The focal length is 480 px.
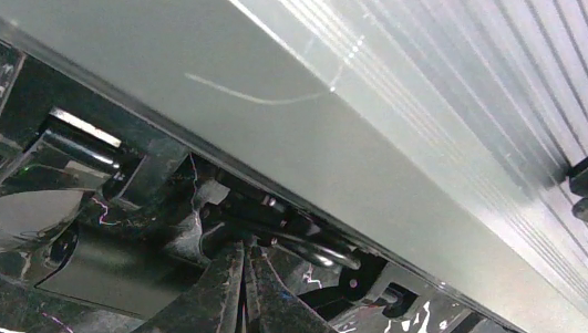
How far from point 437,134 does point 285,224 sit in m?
0.060

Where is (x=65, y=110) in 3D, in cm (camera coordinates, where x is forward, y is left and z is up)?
(8.4, 4.2, 1.0)

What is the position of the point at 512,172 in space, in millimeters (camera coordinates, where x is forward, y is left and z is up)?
(89, -38, -1)

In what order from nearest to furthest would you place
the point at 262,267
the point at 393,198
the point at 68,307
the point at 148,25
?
the point at 148,25 < the point at 393,198 < the point at 262,267 < the point at 68,307

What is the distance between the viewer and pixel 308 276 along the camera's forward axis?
0.203 m

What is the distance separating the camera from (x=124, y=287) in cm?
13.1

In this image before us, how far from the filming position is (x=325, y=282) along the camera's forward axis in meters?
0.206

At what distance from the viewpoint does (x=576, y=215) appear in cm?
9.8

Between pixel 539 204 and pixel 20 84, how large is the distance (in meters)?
0.100

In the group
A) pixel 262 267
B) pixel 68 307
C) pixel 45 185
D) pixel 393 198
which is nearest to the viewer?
pixel 393 198

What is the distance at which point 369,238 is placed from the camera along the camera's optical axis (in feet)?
0.269

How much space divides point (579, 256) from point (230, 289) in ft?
0.286

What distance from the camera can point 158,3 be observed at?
0.043 m

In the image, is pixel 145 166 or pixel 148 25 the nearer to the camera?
pixel 148 25

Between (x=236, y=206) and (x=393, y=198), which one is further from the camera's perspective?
(x=236, y=206)

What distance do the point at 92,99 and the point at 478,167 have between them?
2.67 inches

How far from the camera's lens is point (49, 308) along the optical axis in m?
0.140

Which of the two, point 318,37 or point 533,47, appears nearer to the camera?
point 318,37

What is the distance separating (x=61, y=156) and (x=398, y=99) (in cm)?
6.6

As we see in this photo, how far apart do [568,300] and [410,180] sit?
84mm

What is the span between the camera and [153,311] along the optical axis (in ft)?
0.466

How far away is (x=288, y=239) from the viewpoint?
123 millimetres

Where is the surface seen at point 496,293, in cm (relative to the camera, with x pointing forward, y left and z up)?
(11.3, -4.7, -3.0)
